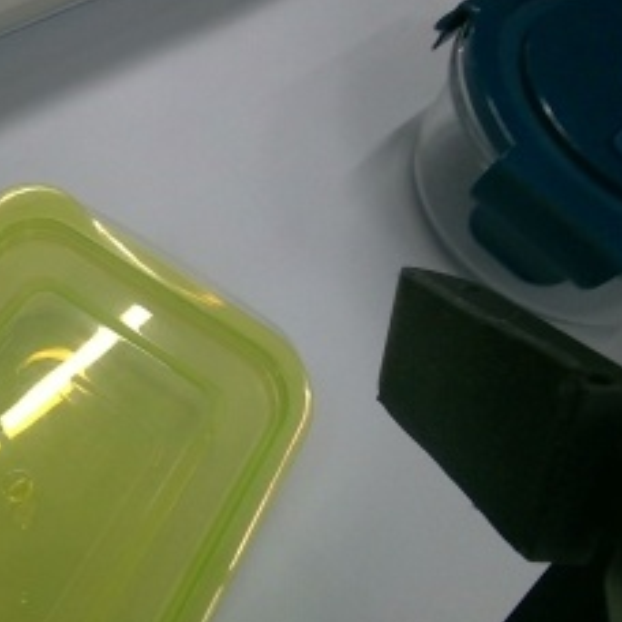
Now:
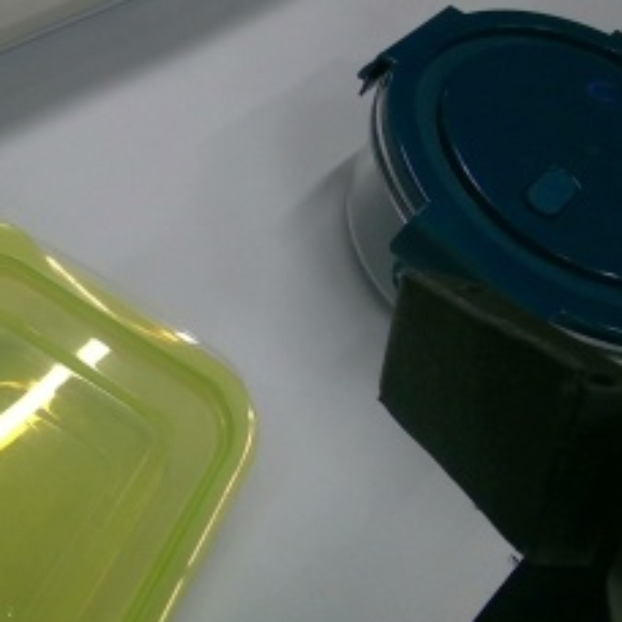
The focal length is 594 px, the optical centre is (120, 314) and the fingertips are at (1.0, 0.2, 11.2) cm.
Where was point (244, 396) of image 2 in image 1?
[296, 363]
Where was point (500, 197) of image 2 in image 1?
[586, 144]
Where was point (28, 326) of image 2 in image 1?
[76, 291]
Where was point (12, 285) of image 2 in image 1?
[58, 250]
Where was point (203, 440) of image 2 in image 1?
[255, 407]
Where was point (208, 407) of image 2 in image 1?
[260, 374]
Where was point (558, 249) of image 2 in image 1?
out of view
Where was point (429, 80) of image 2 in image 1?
[511, 30]
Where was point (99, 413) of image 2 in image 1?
[148, 380]
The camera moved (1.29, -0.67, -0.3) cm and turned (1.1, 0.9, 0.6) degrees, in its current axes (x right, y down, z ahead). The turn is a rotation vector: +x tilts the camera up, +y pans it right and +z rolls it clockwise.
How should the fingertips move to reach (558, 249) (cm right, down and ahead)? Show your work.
Same point in image 1: out of view, so can't triangulate
Depth by eye ≈ 18.4 cm
Right of the camera = (x - centre x) × depth / focal length = (558 - 120) × 18.4 / 594 = 13.6 cm
Down from the camera = (y - centre y) × depth / focal length = (249 - 314) × 18.4 / 594 = -2.0 cm
From the fingertips = (right, down, depth) - fingertips = (13.6, -2.0, 18.4) - (1.0, 0.2, 11.2) = (12.6, -2.2, 7.2) cm
Between the fingers? no
